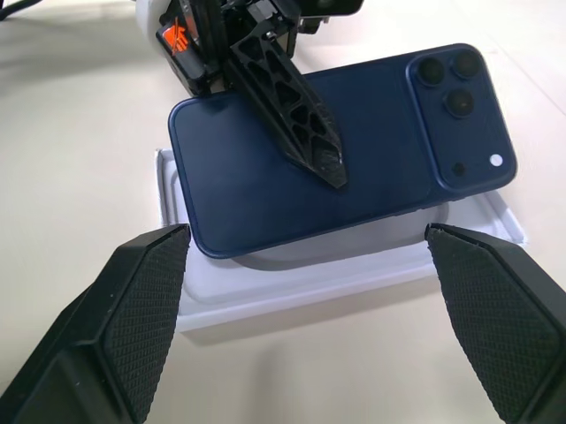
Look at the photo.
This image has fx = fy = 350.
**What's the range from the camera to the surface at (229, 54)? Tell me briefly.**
14.5 cm from the camera.

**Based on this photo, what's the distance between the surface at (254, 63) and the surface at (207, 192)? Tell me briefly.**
About 5.7 cm apart.

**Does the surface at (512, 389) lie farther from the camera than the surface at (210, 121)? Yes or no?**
no

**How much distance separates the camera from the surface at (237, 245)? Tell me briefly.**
The surface at (237, 245) sits about 14.9 cm away.

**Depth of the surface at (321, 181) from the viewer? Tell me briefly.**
Around 14.7 cm.

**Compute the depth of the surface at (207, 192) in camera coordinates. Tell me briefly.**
That's 15.0 cm.

